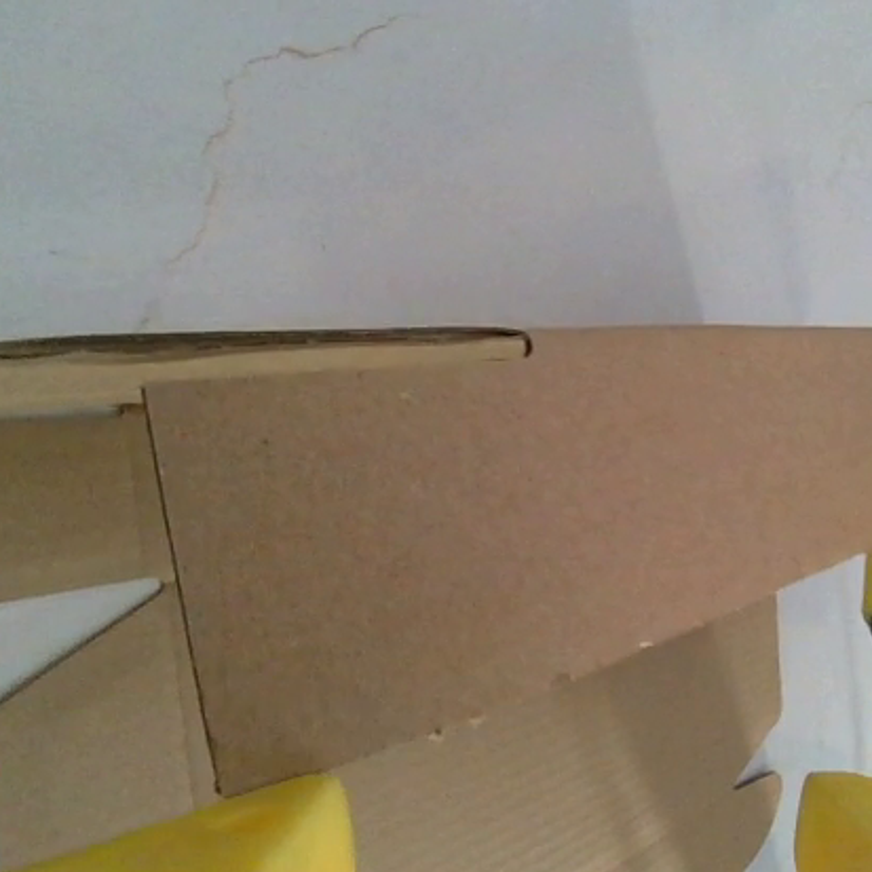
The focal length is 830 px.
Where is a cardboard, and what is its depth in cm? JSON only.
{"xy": [26, 507], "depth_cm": 20.6}
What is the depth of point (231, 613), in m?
0.087
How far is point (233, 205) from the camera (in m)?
0.241
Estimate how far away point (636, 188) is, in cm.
36.7
